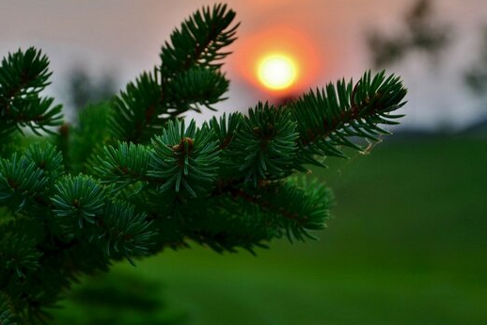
Width of the fir branch at (345, 115) please.
=> 4.3 cm
Distance of the fir branch at (345, 115) from the lens?
=> 66.1 cm
